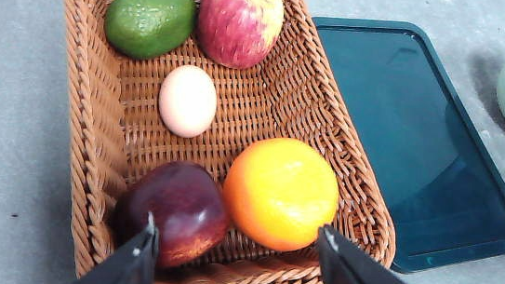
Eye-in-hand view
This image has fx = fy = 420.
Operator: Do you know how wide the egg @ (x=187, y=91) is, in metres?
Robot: ~0.043 metres.
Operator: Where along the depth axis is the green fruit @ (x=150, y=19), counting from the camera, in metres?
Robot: ~0.322 metres.
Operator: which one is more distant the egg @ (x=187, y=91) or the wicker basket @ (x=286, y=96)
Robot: The wicker basket.
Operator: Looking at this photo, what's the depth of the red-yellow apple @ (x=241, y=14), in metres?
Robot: ~0.329 metres.
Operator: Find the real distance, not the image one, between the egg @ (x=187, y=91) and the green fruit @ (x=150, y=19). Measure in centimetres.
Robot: ~6.5 centimetres.
